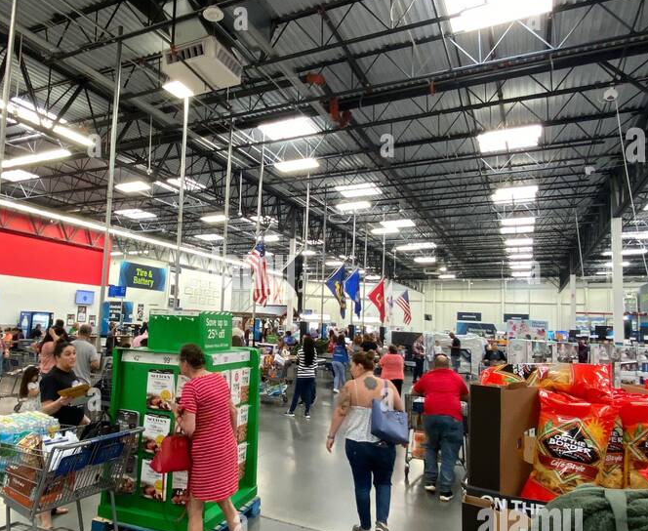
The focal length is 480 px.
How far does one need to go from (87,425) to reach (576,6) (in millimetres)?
8820

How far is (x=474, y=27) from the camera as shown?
6.97 m

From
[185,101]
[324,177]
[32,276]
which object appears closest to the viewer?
[185,101]

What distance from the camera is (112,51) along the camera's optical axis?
29.8ft

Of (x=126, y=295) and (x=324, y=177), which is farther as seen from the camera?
(x=126, y=295)

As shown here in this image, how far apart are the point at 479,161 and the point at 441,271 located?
1965cm

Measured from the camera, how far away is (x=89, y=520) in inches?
152

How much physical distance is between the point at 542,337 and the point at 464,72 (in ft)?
34.7

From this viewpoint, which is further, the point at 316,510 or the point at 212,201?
the point at 212,201

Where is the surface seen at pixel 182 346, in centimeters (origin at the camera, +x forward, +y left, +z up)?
(331, 104, -60)

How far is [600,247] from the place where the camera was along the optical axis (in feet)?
75.5

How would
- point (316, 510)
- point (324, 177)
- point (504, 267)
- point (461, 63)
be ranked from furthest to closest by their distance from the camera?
point (504, 267)
point (324, 177)
point (461, 63)
point (316, 510)

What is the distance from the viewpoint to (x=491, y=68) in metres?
9.41

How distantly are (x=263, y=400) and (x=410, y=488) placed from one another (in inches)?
244

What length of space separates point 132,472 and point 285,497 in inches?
81.6

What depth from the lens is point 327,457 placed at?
6814 millimetres

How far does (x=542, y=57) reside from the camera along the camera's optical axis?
903cm

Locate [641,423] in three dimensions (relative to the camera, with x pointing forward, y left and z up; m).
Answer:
(2.36, -1.37, -0.73)

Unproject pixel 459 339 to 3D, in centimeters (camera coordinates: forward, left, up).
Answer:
(1567, -393, -242)

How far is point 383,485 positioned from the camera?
4.19 meters

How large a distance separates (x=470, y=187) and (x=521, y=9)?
1097 cm

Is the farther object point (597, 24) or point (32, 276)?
point (32, 276)

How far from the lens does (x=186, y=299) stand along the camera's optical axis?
24.5 metres
